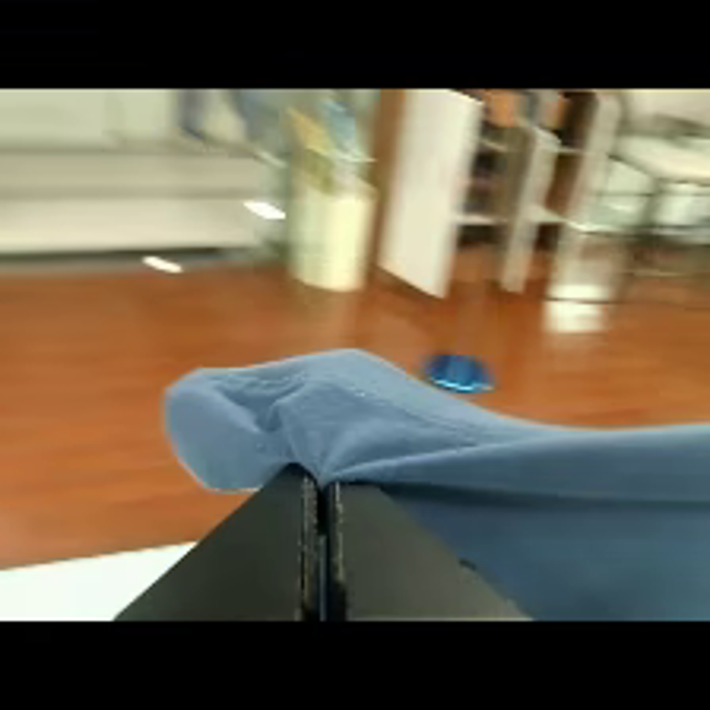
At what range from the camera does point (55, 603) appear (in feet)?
2.577

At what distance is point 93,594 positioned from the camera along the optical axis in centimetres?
80.1

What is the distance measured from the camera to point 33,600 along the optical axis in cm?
78.6
